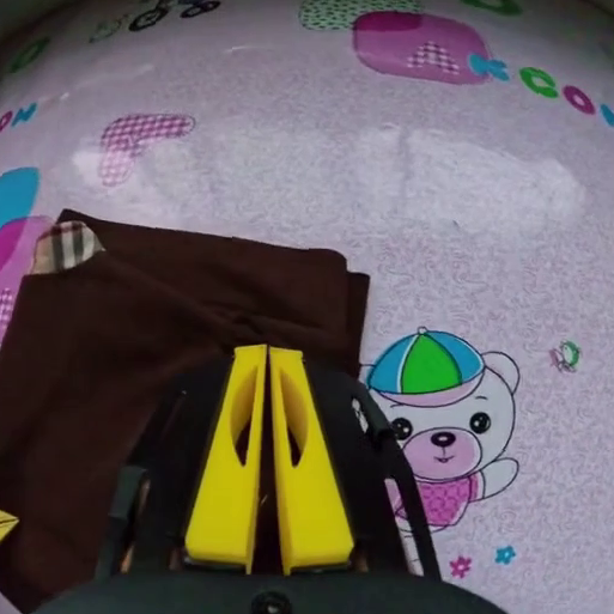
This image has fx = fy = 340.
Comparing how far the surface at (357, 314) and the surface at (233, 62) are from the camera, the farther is the surface at (233, 62).
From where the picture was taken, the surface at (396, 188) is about 261 mm away.
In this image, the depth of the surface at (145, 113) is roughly 312 mm.
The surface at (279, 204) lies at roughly 266 mm from the camera.
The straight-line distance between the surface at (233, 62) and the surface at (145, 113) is 112 mm.
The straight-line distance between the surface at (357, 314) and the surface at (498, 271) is 117 mm.
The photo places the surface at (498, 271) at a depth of 238 mm.
